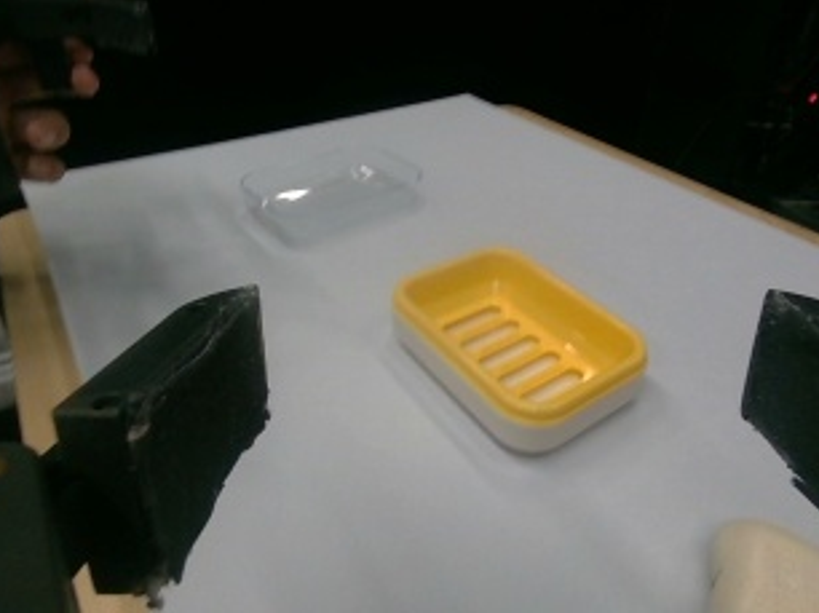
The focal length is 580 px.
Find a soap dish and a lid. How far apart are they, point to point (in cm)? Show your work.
Soap dish: pixel (520, 343), depth ≈ 34.0 cm
Lid: pixel (330, 191), depth ≈ 51.5 cm
Gap across the image ≈ 18.8 cm
Depth gap = 51.5 − 34.0 = 17.5 cm
Total distance = √(gap across the image² + depth gap²) = √(18.8² + 17.5²) = 25.7 cm
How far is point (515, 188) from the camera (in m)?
0.531
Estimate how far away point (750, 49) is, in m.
1.873
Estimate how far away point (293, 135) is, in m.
0.621
